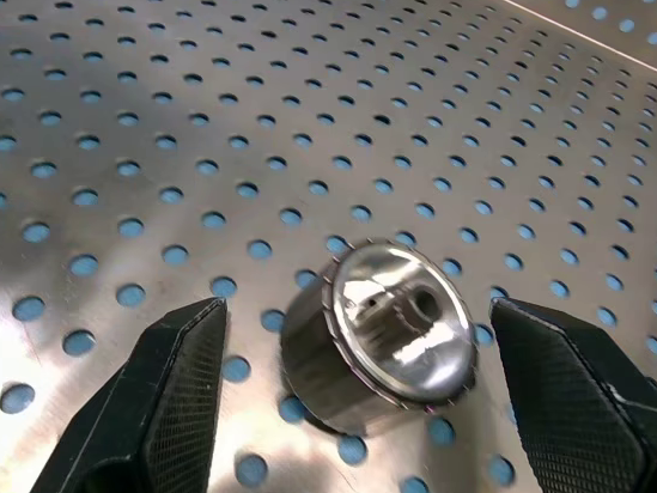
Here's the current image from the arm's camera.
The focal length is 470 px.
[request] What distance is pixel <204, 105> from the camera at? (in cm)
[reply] About 15.6 centimetres
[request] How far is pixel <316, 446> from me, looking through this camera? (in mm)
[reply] About 100 millimetres
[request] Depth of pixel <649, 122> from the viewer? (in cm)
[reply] About 22.3 centimetres
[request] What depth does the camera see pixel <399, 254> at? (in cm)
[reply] About 9.9 centimetres
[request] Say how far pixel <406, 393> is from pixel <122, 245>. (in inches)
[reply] About 3.1 inches
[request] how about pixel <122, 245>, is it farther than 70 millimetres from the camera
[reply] Yep
